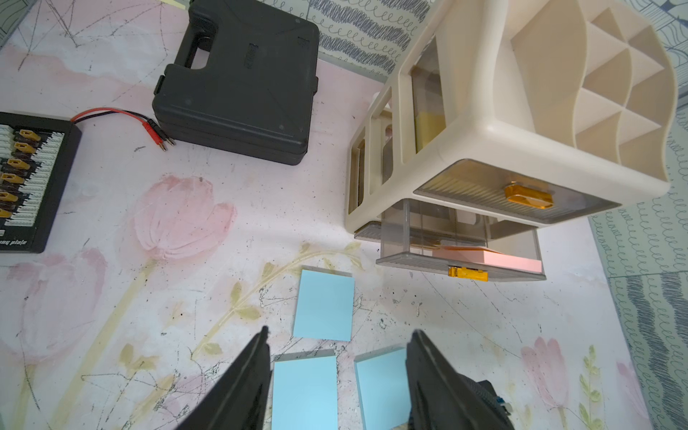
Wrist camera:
Operator: Need depth of point (x=607, y=229) from the camera.
Robot: 62.3 cm.
Operator: Depth to point (x=172, y=292), please.
Robot: 28.0 cm.
Operator: What is the depth value of point (x=356, y=323)?
Robot: 33.6 cm.
Operator: Could you estimate how far point (x=214, y=27) is from the camera?
Robot: 34.3 cm.
Operator: Depth reading at point (x=118, y=148)?
Robot: 30.8 cm.
Operator: Tell me the distance from the viewpoint to point (x=56, y=94).
Robot: 30.3 cm.
Operator: Depth to point (x=242, y=37), please.
Robot: 34.4 cm.
